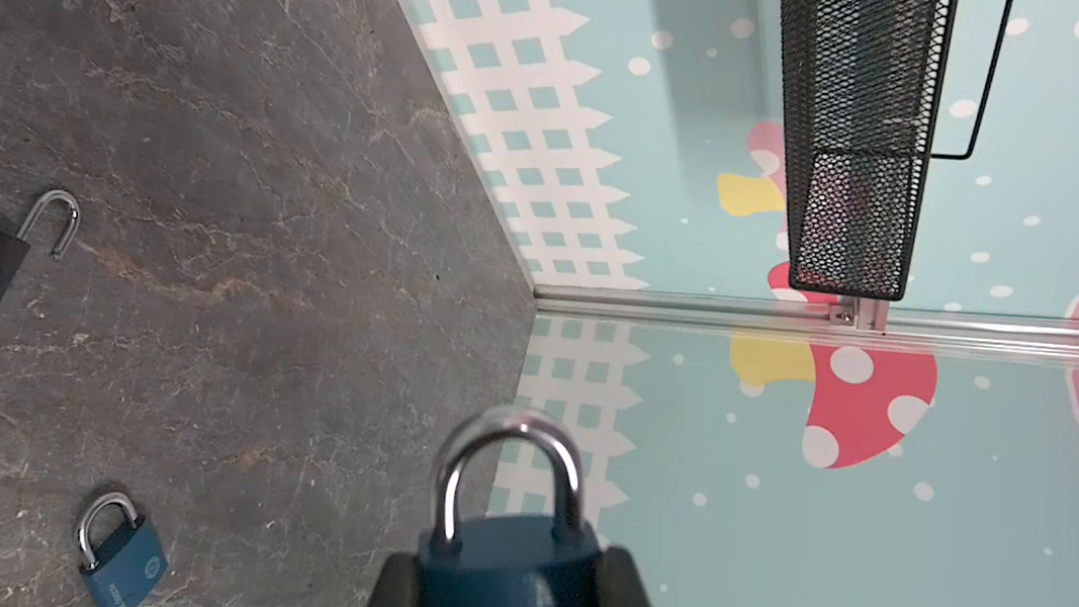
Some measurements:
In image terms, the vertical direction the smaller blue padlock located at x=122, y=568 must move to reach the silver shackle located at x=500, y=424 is up.
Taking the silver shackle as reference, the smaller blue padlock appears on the left side in the photo.
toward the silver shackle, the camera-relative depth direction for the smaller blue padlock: closer
